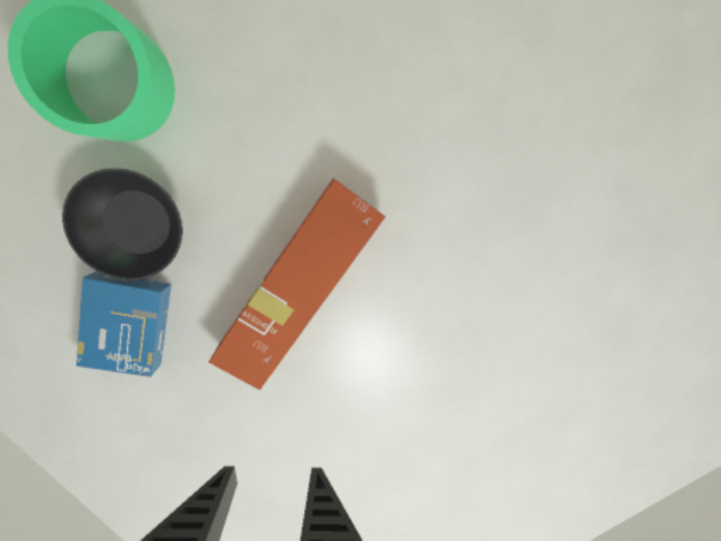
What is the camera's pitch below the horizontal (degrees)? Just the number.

74

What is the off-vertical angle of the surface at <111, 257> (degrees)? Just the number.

41

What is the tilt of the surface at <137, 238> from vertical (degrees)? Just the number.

90

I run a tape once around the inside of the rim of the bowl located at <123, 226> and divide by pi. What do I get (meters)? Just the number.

0.090

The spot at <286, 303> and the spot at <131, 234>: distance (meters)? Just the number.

0.153

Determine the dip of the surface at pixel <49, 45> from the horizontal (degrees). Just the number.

90

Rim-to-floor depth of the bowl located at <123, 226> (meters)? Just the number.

0.023

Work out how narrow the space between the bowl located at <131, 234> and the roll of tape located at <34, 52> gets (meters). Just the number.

0.022

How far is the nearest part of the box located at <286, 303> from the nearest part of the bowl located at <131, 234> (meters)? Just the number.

0.073

